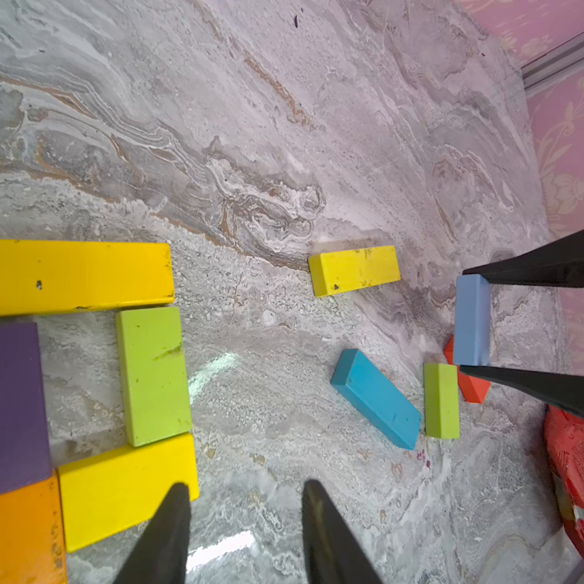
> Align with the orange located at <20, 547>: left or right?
Left
